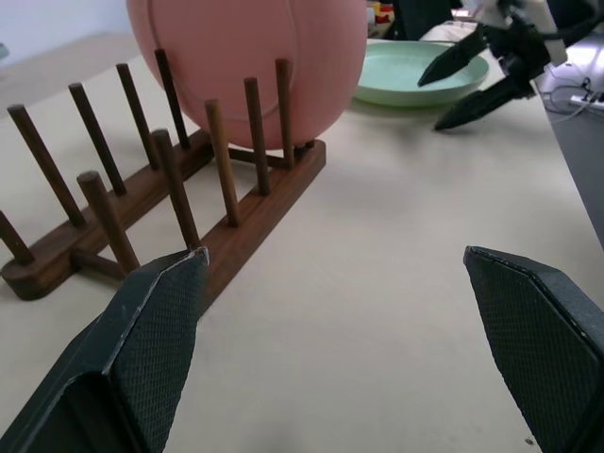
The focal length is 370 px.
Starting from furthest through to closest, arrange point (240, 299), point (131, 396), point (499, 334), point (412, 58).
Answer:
point (412, 58)
point (240, 299)
point (499, 334)
point (131, 396)

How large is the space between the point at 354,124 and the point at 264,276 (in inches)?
8.62

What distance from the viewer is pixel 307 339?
0.19m

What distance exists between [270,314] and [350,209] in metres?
0.11

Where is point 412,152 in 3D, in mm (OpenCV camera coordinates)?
(96, -68, 330)

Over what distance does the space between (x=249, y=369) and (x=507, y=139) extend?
30.8cm

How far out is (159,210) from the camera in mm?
282

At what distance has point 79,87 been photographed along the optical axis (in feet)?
0.73

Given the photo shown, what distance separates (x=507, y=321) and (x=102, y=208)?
14.4 centimetres

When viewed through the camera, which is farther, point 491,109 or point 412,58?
point 412,58

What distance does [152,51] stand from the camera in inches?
11.18

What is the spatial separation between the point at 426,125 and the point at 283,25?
0.653 feet

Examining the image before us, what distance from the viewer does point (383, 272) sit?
22.1 centimetres

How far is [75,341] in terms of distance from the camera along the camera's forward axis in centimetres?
6.3

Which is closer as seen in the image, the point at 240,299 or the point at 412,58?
the point at 240,299

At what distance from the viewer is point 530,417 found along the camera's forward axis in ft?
0.24

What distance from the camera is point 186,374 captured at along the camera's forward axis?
8.4cm

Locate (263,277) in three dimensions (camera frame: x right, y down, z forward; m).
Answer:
(-0.024, 0.029, 0.223)

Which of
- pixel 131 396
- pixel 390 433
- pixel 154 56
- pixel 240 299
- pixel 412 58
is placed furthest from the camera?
pixel 412 58

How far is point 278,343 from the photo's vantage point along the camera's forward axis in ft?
0.61

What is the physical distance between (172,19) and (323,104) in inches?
4.76

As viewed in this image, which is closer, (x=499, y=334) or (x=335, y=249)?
(x=499, y=334)

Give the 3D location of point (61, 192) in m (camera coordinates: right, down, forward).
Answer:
(-0.147, -0.022, 0.225)
